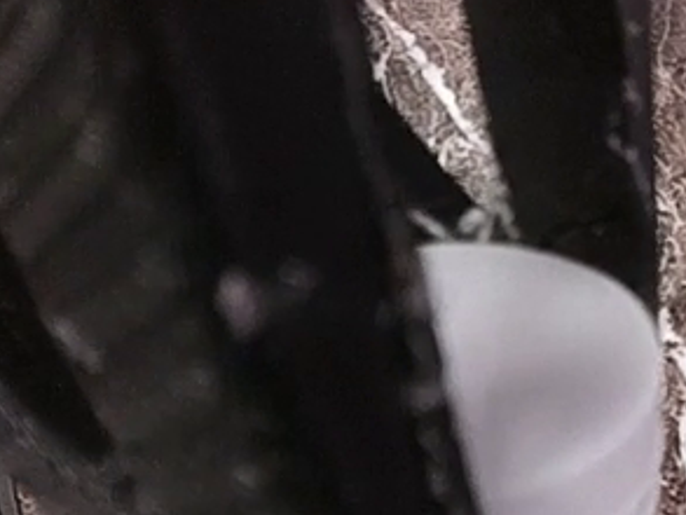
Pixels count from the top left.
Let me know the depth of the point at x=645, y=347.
About 4.0 cm
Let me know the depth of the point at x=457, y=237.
About 5.4 cm
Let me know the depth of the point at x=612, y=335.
About 3.9 cm
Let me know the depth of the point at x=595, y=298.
About 4.2 cm
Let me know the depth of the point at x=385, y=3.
About 27.1 cm
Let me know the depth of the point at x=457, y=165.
About 23.8 cm
